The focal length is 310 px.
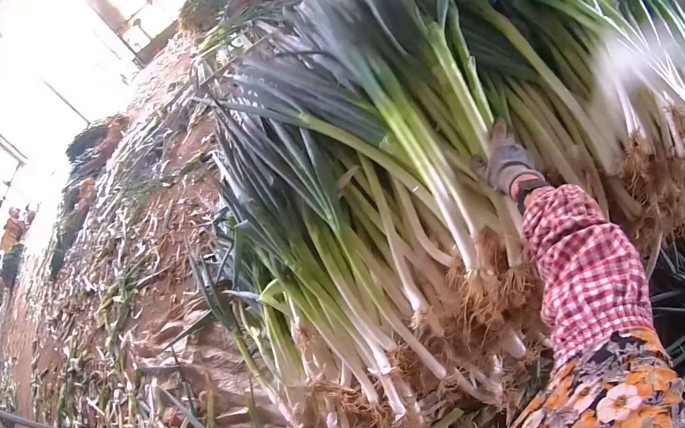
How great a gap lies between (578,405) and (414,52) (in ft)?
2.03

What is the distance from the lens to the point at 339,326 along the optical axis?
632 mm

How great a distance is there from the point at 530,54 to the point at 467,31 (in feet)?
0.59

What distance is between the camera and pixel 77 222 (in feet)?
6.56

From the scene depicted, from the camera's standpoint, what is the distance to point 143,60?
180.23 inches

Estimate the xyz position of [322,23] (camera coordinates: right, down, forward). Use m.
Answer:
(-0.047, -0.450, 0.641)

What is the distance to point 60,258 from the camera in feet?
6.09

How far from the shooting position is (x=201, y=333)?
1016 millimetres

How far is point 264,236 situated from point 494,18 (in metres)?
0.70

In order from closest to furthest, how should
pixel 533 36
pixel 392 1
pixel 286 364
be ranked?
pixel 533 36
pixel 392 1
pixel 286 364

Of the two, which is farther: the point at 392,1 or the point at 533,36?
the point at 392,1

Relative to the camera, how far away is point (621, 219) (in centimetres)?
44.2

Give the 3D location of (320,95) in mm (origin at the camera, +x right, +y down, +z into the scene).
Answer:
(-50, -273, 686)

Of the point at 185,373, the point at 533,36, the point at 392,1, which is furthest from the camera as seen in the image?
the point at 185,373

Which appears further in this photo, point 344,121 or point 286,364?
point 286,364

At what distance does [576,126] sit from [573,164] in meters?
0.08

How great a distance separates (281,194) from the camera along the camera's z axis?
2.355ft

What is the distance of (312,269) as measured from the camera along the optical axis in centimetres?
67.9

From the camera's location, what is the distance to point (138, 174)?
191.0 centimetres

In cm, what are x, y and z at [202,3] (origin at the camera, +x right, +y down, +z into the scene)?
(-201.3, -307.7, 345.5)

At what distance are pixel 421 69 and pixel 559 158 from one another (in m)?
0.31

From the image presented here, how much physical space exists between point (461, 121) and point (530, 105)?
15.5cm
